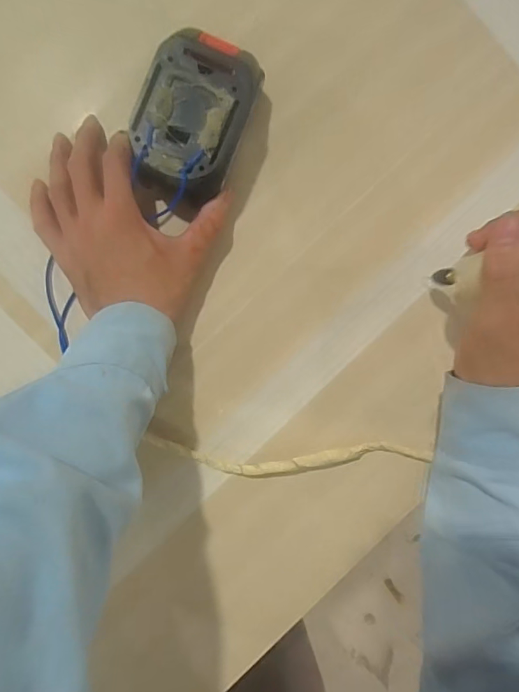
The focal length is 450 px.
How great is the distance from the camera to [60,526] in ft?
0.66

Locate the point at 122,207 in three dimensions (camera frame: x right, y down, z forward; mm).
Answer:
(-96, -98, 314)

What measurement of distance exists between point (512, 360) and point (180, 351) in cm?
23.8

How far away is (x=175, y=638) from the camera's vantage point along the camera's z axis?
1.245ft

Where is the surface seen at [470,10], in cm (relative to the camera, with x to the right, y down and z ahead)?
(17.8, -28.3, 37.7)

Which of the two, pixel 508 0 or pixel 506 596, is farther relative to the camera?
pixel 508 0

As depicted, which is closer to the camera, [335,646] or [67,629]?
[67,629]

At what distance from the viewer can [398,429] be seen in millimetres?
382

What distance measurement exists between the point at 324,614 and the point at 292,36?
4.643 feet

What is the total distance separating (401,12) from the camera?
0.37 meters

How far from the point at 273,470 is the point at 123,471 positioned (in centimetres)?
14.6

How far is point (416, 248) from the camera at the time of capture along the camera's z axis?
384 mm

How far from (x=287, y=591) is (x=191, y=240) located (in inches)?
11.94

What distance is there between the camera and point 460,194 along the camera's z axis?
0.38 metres

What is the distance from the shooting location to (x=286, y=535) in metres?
0.38

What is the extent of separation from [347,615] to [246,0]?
4.695 ft

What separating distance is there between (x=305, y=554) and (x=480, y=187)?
34.9 centimetres

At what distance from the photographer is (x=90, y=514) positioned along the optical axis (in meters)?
0.22

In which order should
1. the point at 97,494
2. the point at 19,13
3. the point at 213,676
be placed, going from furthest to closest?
the point at 213,676 → the point at 19,13 → the point at 97,494

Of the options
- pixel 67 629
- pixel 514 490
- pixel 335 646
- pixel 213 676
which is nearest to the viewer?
pixel 67 629

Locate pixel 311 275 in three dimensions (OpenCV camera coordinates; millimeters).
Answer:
(44, -59, 374)

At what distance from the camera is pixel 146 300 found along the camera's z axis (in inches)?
12.57

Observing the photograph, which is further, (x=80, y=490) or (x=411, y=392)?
(x=411, y=392)
